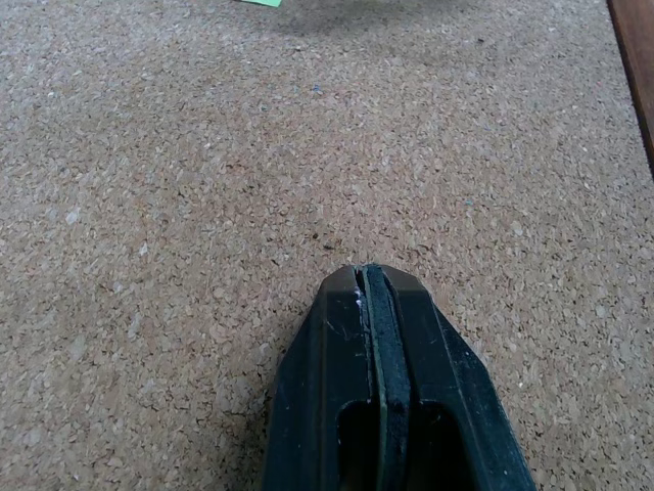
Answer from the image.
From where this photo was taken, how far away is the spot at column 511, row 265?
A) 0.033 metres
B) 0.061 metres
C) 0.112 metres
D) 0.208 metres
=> C)
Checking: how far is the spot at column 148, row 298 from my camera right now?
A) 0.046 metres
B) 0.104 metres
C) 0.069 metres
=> B)
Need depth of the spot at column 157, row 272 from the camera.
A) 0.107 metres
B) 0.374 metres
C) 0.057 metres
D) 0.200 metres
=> A)
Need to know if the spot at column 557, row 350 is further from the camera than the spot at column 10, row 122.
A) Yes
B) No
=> B)
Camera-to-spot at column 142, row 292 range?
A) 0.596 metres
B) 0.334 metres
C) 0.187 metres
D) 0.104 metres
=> D)
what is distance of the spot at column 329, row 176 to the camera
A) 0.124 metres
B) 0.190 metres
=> A)
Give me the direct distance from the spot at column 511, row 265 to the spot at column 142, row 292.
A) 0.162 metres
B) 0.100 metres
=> B)
